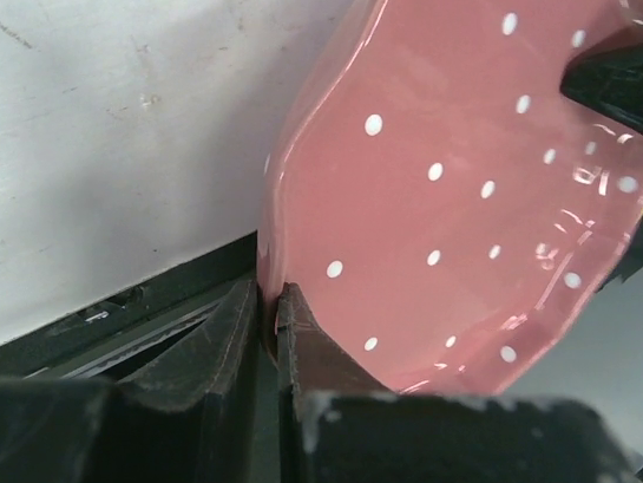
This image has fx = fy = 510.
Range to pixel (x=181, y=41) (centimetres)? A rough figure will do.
15 centimeters

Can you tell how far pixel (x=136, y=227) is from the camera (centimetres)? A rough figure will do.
17 centimeters

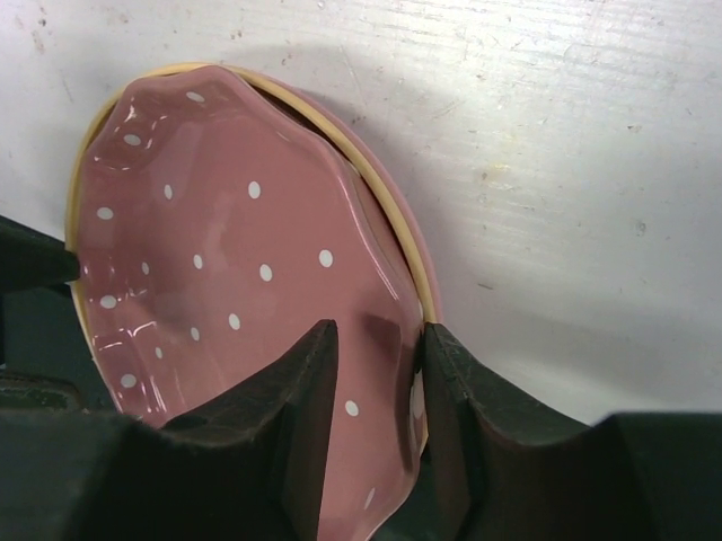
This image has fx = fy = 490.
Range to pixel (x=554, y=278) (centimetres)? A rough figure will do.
17 centimeters

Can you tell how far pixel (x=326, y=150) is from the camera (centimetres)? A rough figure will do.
15 centimeters

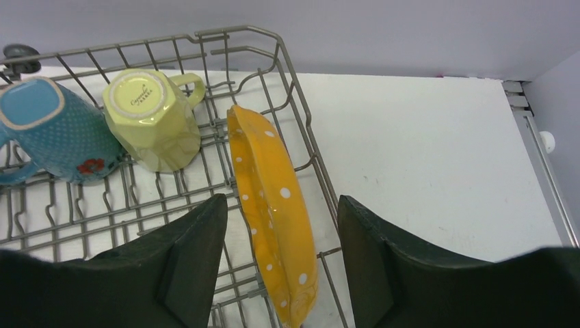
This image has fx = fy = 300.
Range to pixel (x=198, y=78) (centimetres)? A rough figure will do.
34 centimeters

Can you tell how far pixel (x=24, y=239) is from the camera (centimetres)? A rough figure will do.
31 centimeters

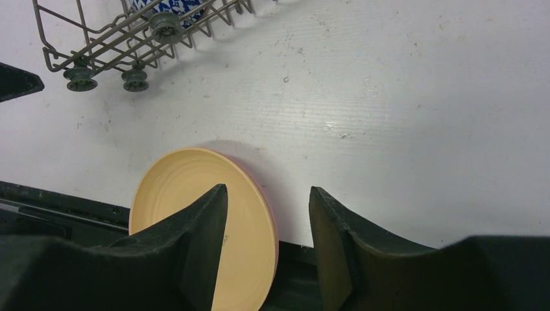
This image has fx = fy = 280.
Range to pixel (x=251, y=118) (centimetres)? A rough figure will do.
32 centimeters

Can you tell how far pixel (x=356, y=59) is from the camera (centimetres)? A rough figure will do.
28 centimeters

